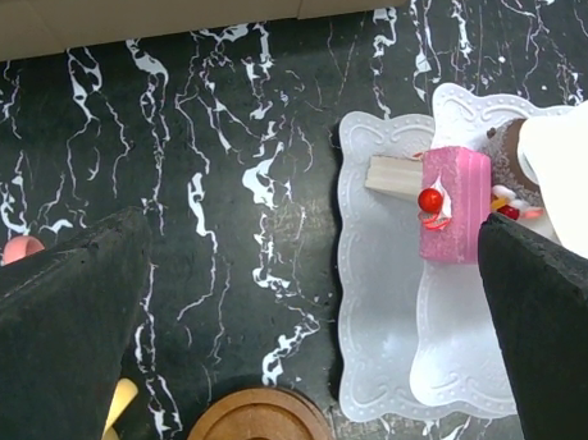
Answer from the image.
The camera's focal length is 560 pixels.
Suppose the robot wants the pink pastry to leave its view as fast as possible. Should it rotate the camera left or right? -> left
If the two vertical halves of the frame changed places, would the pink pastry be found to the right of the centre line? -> no
